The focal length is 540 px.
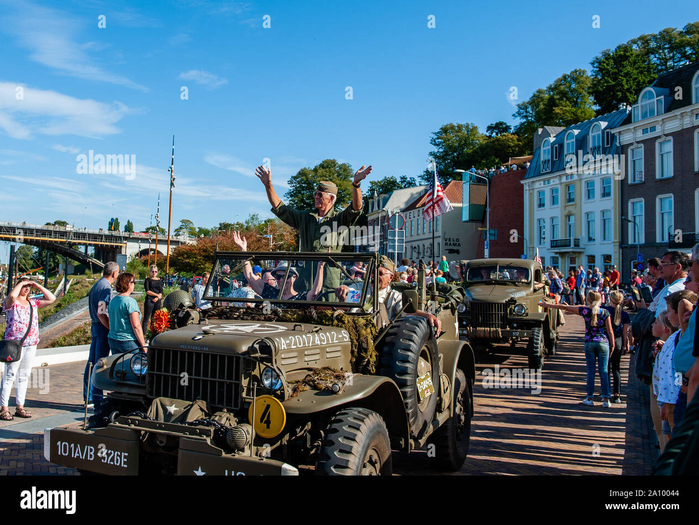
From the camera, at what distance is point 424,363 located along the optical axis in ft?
15.5

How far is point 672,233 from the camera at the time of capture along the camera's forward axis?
30038mm

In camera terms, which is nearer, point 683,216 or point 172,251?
point 683,216

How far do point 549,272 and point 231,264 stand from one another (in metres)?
17.2

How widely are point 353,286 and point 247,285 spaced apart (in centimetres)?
106

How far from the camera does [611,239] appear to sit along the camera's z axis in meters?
34.5

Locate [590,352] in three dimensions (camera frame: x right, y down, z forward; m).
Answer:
(3.69, 1.38, 8.34)

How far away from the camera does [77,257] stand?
71330mm

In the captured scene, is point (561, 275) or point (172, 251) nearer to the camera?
point (561, 275)

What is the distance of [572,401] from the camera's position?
346 inches

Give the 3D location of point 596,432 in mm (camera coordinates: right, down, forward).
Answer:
(3208, 2207, 7081)

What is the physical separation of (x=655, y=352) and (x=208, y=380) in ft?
14.1

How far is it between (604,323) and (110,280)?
7.17m

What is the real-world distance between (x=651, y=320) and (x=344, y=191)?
161 feet

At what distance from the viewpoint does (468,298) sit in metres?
12.2

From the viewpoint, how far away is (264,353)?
3.47m

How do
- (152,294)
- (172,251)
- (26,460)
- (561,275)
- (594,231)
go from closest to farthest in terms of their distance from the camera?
(26,460) < (152,294) < (561,275) < (594,231) < (172,251)

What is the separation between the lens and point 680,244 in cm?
2927

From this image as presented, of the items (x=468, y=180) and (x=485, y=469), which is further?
(x=468, y=180)

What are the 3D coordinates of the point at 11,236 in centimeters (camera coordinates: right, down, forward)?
(-3086, -236, 4977)

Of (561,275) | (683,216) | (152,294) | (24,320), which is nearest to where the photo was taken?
(24,320)

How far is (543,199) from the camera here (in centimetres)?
4118

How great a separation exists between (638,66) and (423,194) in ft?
82.5
